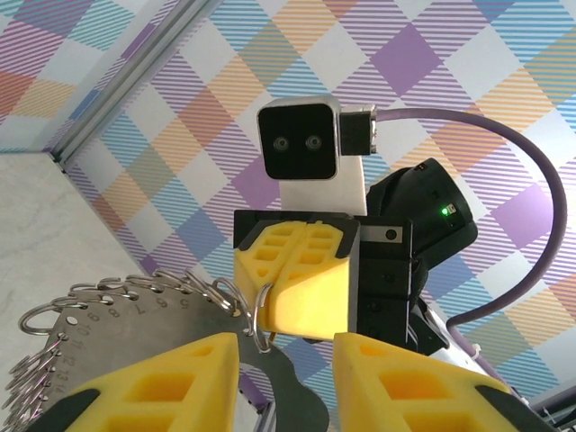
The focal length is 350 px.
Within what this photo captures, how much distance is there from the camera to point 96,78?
677 mm

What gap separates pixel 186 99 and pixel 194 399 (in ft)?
2.413

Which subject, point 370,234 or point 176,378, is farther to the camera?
point 370,234

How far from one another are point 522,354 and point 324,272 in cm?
74.3

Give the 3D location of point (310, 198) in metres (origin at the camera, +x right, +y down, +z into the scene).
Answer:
(0.017, -0.011, 0.211)

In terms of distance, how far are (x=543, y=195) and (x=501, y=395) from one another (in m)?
0.692

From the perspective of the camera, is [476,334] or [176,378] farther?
[476,334]

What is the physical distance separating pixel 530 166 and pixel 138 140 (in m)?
0.763

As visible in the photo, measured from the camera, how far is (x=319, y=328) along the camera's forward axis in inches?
5.15

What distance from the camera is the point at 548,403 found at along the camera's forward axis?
2.208 feet

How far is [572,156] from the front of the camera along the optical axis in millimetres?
586

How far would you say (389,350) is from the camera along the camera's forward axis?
78 millimetres

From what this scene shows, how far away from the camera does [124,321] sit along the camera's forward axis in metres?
0.135

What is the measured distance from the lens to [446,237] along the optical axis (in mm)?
252

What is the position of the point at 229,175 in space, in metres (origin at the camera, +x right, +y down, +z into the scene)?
(-0.110, -0.085, 0.733)

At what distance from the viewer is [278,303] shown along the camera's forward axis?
12.2 cm

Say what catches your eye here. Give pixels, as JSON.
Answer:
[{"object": "keyring", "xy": [75, 302]}]

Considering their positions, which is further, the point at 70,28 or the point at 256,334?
the point at 70,28
